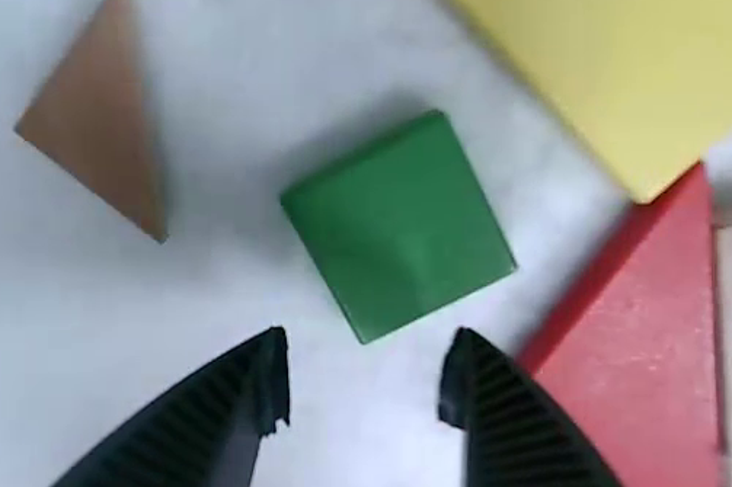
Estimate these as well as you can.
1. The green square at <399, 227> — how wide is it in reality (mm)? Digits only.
36
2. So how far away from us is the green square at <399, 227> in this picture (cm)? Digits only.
12.8
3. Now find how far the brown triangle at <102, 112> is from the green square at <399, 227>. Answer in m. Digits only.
0.059
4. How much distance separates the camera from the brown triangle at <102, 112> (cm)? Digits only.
11.9
